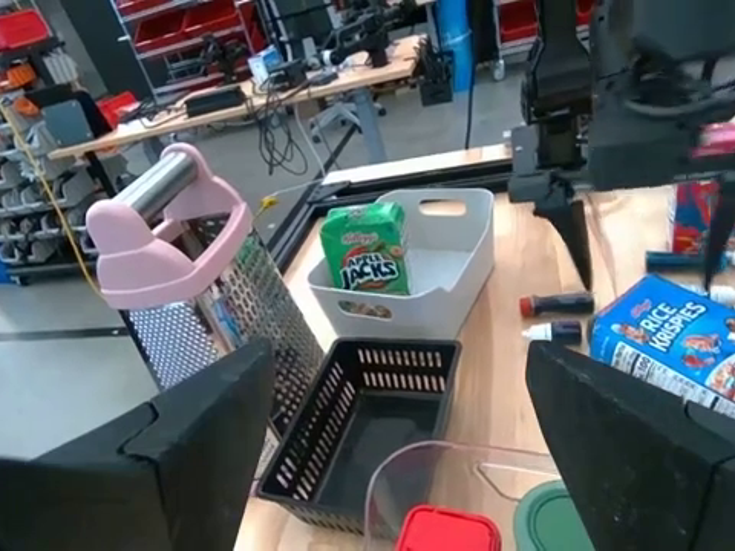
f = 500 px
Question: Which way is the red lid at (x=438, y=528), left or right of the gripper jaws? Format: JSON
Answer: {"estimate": "right"}

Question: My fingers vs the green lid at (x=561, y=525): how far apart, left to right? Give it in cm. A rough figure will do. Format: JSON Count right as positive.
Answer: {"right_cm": 7}

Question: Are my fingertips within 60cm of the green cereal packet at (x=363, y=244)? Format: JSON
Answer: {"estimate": true}

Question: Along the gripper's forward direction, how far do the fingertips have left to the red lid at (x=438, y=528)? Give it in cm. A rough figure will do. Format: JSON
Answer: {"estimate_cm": 9}

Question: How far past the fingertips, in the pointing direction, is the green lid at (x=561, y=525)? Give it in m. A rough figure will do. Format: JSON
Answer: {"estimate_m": 0.06}

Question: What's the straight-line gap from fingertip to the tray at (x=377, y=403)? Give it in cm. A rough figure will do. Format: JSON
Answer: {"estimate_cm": 33}

